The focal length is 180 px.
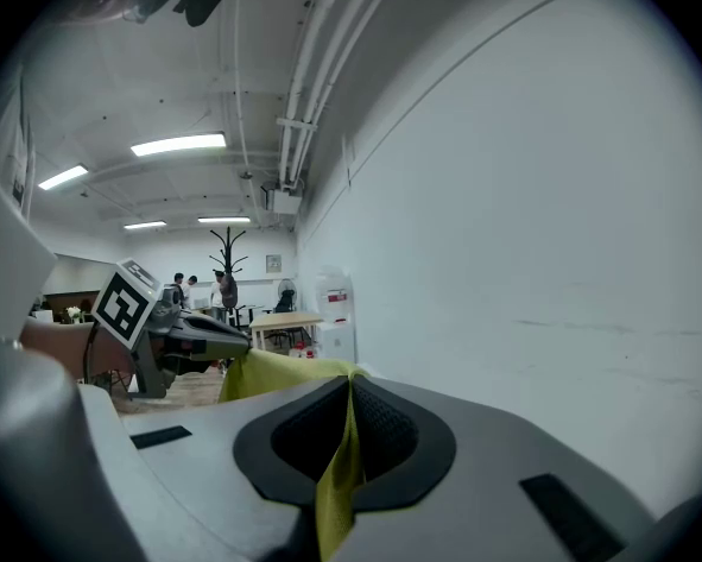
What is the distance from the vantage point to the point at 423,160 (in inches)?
29.00

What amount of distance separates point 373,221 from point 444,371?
38.85 inches

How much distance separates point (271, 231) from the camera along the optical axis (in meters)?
4.988

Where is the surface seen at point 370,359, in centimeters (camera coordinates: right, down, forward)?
(14.2, 59.6, 128.7)

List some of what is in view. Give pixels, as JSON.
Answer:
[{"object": "tablecloth", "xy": [336, 481]}]

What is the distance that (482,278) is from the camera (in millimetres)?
525

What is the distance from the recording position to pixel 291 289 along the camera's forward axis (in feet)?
14.383

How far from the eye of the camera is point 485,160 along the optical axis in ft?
1.527

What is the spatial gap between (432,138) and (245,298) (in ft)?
17.869

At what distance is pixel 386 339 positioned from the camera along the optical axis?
108.4 cm

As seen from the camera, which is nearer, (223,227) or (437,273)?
(437,273)

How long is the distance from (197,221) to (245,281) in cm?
209.8

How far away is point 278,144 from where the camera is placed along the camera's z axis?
238.5 centimetres

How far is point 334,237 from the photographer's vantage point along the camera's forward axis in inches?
77.92

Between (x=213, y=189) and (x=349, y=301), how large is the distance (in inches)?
153.20

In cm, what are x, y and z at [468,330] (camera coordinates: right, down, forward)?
(43.1, 18.3, 57.2)

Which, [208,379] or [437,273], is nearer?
[437,273]

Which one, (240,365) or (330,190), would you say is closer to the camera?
(240,365)
